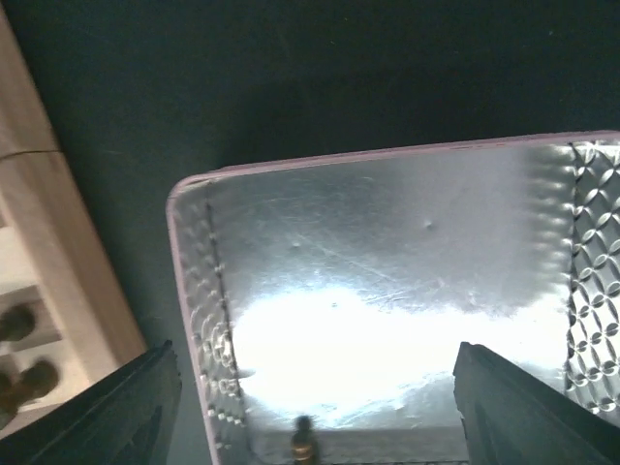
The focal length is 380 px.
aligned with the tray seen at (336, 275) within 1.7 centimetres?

no

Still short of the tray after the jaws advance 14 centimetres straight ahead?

no

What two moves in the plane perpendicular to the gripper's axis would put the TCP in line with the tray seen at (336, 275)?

right by 1.1 centimetres / down by 3.0 centimetres

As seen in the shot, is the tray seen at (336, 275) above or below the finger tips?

above

